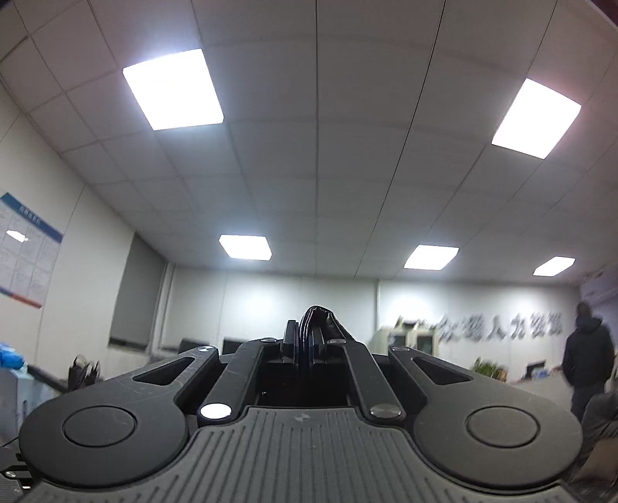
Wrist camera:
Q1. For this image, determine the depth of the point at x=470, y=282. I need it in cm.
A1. Depth: 423.7 cm.

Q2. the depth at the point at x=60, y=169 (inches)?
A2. 83.6 in.

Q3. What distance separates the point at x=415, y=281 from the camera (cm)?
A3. It's roughly 440.2 cm from the lens.

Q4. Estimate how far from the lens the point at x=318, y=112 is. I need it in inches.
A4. 67.6 in.

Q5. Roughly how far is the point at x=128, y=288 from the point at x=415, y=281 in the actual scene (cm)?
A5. 434.0 cm or so.

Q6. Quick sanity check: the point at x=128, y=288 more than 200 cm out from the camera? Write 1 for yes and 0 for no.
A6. 1

